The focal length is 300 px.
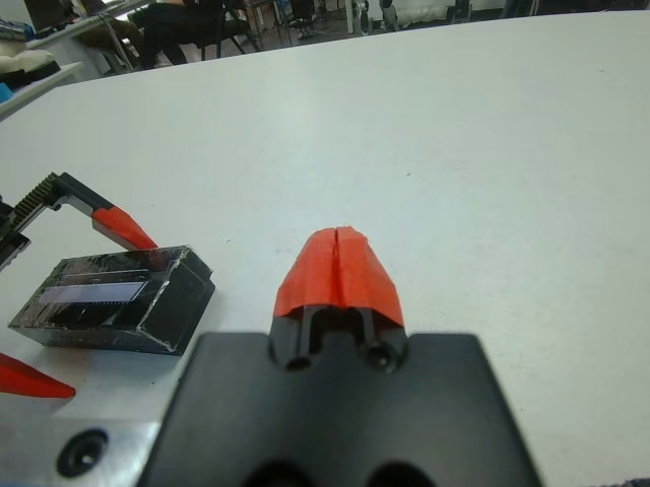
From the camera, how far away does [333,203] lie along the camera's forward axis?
23.4 cm

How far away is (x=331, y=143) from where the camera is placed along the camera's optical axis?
296 mm

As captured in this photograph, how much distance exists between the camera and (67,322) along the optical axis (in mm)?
156

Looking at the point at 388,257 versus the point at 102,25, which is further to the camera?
the point at 102,25

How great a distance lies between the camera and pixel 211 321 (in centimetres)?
18.0

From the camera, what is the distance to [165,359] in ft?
0.552

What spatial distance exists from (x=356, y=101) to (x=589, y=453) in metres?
0.359

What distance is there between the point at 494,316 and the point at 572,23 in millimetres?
519

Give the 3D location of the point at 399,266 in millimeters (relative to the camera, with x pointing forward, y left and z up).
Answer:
(184, -39, -2)

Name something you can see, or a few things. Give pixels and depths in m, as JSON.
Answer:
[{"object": "box", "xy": [175, 305], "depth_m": 0.162}]

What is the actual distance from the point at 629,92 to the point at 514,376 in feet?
1.039

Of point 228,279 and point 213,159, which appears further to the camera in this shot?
point 213,159

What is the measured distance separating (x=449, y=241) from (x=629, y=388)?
0.107m

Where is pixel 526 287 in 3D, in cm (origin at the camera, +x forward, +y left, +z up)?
(16.0, -10.2, -1.3)

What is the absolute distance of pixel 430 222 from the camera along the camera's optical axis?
0.204m

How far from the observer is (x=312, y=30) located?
3.248 meters

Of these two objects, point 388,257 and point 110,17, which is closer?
point 388,257

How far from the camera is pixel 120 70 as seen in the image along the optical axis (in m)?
2.971
